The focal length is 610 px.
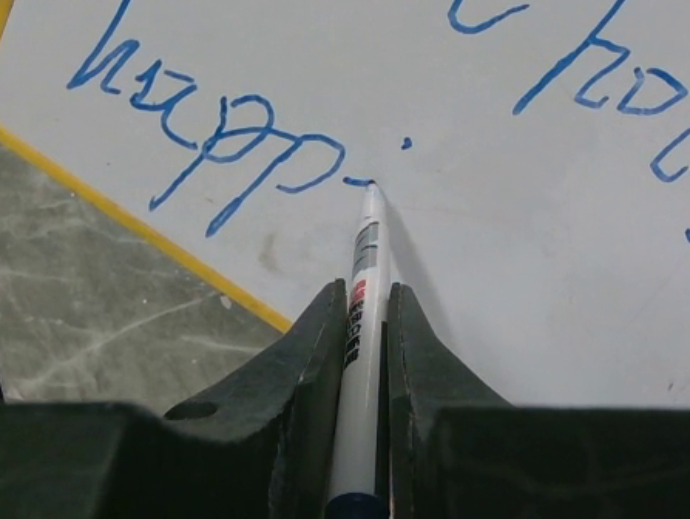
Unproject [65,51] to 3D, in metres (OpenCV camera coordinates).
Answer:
(-0.095, -0.071, 0.209)

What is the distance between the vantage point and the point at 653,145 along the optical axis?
0.175 m

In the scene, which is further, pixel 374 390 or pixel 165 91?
pixel 165 91

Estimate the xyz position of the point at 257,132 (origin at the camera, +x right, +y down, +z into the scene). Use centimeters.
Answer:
(-2.9, -4.3, 20.3)

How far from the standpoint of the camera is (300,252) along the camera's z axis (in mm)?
213

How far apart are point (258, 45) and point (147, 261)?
20.1 centimetres

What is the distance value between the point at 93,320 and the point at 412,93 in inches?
9.99

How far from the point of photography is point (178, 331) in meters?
0.360

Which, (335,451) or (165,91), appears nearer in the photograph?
(335,451)

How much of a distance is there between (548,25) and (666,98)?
0.041 m

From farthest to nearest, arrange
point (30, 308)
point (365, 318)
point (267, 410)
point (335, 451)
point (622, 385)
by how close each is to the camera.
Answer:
1. point (30, 308)
2. point (622, 385)
3. point (365, 318)
4. point (335, 451)
5. point (267, 410)

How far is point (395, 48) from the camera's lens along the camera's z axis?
18.5 cm

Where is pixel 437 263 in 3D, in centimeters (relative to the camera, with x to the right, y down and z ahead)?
(3.1, 0.1, 20.2)

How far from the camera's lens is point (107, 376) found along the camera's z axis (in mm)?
358

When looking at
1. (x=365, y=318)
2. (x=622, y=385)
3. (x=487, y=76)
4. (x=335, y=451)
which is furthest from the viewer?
(x=622, y=385)

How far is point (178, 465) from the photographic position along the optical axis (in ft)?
0.147

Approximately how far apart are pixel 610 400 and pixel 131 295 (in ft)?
0.874

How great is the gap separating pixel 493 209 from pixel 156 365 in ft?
0.787

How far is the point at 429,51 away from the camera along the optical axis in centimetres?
18.3

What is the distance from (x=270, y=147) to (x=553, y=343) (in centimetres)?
11.6

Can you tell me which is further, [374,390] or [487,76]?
[487,76]

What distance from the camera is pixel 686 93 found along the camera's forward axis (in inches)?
6.62

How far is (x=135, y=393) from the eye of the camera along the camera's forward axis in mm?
358
